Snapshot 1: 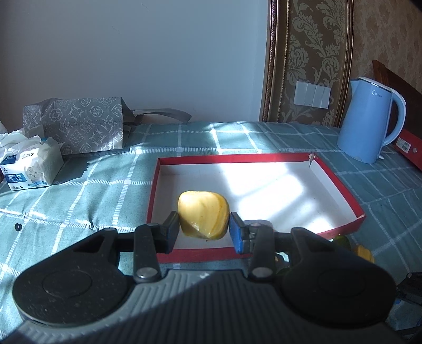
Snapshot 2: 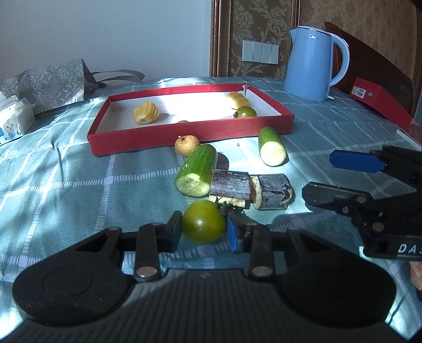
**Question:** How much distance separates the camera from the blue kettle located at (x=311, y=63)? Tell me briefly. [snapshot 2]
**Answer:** Roughly 46 centimeters.

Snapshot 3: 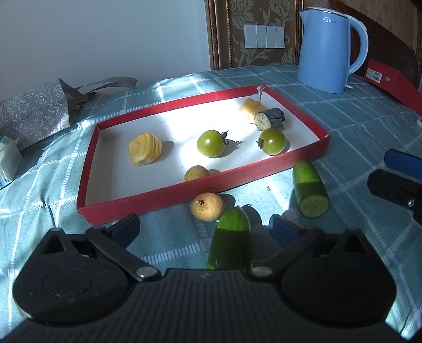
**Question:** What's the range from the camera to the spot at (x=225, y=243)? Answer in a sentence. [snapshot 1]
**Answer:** I'd say 23 centimeters.

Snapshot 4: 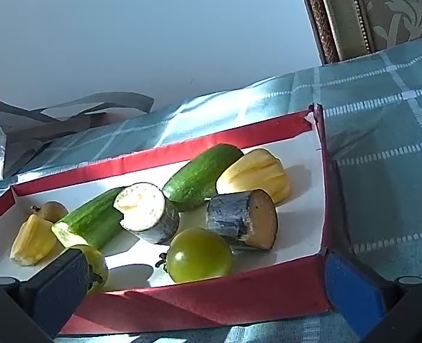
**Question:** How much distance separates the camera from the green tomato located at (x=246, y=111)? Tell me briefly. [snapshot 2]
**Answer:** Estimated at 30 centimeters.

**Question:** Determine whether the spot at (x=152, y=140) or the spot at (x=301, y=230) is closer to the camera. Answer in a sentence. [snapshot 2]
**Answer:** The closer one is the spot at (x=301, y=230).

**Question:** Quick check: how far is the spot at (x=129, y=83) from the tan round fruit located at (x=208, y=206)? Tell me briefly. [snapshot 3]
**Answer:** Somewhere around 45 centimeters.

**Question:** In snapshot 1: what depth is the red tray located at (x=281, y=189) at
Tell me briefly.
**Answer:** Close to 32 centimeters.

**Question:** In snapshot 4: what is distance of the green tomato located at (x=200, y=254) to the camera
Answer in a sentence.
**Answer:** That's 23 centimeters.

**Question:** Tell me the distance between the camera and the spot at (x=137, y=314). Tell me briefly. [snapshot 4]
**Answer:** About 22 centimeters from the camera.

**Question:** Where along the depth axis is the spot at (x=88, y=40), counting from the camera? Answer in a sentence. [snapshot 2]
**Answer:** It's 54 centimeters away.

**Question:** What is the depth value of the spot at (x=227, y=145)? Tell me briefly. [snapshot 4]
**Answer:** Close to 34 centimeters.

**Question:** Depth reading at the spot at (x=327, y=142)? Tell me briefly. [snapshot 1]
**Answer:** 50 centimeters.

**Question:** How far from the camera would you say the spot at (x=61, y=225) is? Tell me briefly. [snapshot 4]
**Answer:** 31 centimeters.

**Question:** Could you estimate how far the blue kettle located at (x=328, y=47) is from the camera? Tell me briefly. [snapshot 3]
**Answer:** Estimated at 35 centimeters.

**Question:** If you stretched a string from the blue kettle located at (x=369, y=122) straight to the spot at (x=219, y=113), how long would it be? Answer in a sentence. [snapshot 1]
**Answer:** I get 52 centimeters.

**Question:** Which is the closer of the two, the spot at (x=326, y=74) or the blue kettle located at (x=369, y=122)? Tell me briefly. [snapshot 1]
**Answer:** The blue kettle located at (x=369, y=122), it seems.

